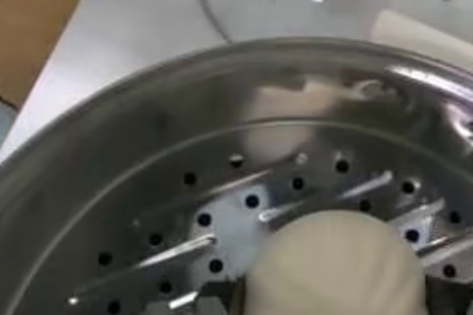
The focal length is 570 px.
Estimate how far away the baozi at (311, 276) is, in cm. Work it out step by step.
True size ~ 7.5 cm
Endpoints: (247, 276), (424, 276)
Size in the image = 424 - 247 = 177 px
Distance = focal length * true size / size in the image = 570 * 7.5 / 177 = 24.2 cm
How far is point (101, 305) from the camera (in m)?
0.26
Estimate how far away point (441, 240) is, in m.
0.28
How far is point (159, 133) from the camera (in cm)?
25.6
